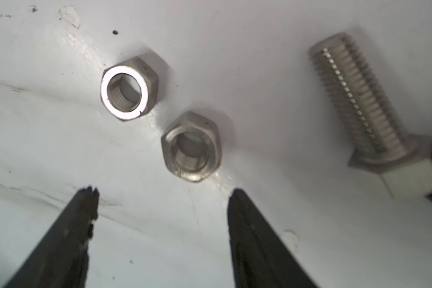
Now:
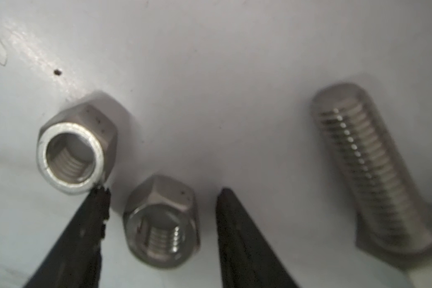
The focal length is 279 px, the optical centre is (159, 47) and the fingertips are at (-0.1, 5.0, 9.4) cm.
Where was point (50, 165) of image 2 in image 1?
[109, 97]
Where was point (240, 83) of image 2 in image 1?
[252, 37]
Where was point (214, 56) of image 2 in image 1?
[232, 17]
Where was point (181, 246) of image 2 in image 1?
[205, 168]
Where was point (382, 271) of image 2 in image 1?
[367, 181]
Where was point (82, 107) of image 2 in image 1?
[133, 59]
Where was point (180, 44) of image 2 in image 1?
[205, 8]
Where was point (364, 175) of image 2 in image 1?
[349, 100]
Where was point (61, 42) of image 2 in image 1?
[117, 10]
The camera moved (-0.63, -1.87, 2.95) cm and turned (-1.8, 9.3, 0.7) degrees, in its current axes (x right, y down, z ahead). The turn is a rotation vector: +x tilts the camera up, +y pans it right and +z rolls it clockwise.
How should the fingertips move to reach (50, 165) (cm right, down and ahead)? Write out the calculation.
In image 1: (109, 97)
Lens distortion: small
With the camera's turn undone = (109, 97) rotated by (1.8, -9.3, -0.7) degrees = (61, 91)
Disparity in y = 91 - 165 = -74 px
Pixels from centre = 91 - 47 = 44 px
Depth = (focal length × move down - pixels from centre × move ahead) / disparity = (279 × (-1.87) - 44 × 2.95) / (-74) = (-521.73 - 129.8) / (-74) = -651.53 / (-74) = 8.8 cm
Right of the camera ≈ -3.4 cm
Down from the camera ≈ 3.5 cm
Offset = (right, down, depth) - fingertips = (-3.4, 3.5, 8.8) - (-0.1, 5.0, 9.4) = (-3.3, -1.5, -0.6) cm
Between the fingers? maybe
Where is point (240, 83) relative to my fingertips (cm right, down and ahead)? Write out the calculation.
In image 1: (252, 37)
Lens distortion: small
With the camera's turn undone = (252, 37) rotated by (1.8, -9.3, -0.7) degrees = (204, 28)
Disparity in y = 28 - 83 = -55 px
Pixels from centre = 28 - 47 = -19 px
Depth = (focal length × move down - pixels from centre × move ahead) / disparity = (279 × (-1.87) - (-19) × 2.95) / (-55) = (-521.73 - (-56.05)) / (-55) = -465.68 / (-55) = 8.5 cm
Right of the camera = (x - centre x) × depth / focal length = (240 - 159) × 8.5 / 279 = 2.5 cm
Down from the camera = (y - centre y) × depth / focal length = (83 - 47) × 8.5 / 279 = 1.1 cm
Offset = (right, down, depth) - fingertips = (2.5, 1.1, 8.5) - (-0.1, 5.0, 9.4) = (2.6, -3.9, -0.9) cm
Between the fingers? no
